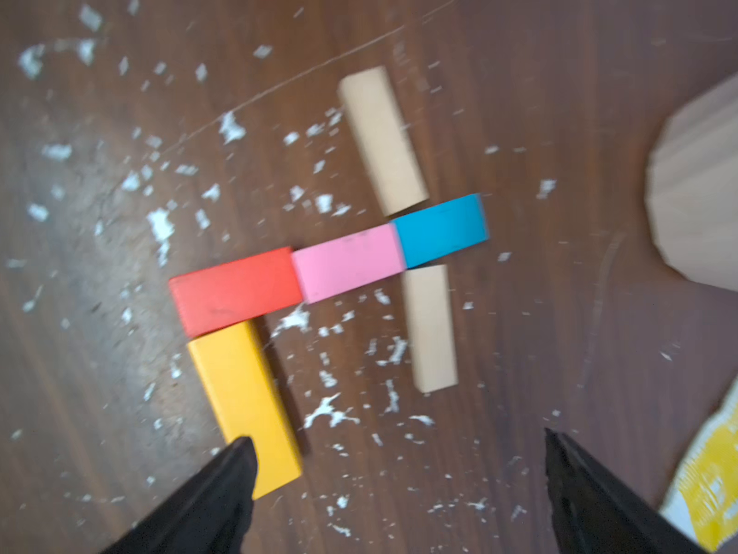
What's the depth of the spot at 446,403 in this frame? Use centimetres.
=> 21.4 cm
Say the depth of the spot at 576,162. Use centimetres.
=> 22.2 cm
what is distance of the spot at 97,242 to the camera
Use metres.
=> 0.165 m
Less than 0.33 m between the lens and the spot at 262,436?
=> yes
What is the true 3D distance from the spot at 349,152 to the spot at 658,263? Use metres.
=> 0.271 m
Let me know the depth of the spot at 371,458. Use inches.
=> 8.1 in
